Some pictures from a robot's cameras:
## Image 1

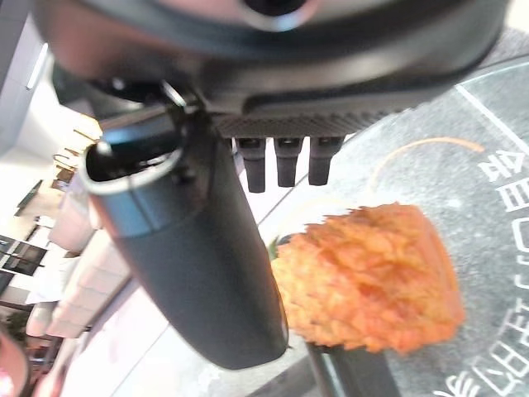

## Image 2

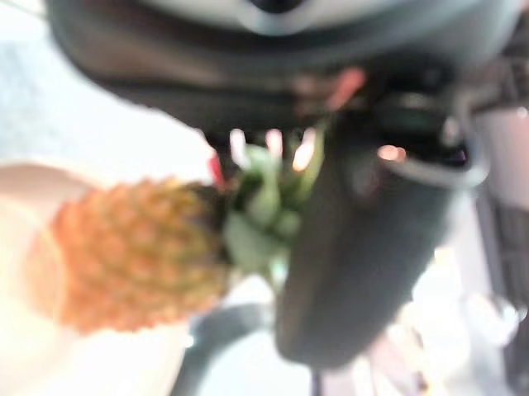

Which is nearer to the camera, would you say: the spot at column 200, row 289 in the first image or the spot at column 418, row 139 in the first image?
the spot at column 200, row 289 in the first image
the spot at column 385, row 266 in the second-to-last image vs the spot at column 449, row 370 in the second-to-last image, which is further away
the spot at column 449, row 370 in the second-to-last image
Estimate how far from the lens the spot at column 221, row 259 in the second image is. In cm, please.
about 12.4 cm
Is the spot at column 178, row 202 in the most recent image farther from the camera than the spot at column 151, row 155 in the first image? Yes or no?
yes
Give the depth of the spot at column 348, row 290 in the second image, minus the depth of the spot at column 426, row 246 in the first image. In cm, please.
-5.5 cm
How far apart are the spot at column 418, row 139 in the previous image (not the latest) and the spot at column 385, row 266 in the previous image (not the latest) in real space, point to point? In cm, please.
about 15.3 cm
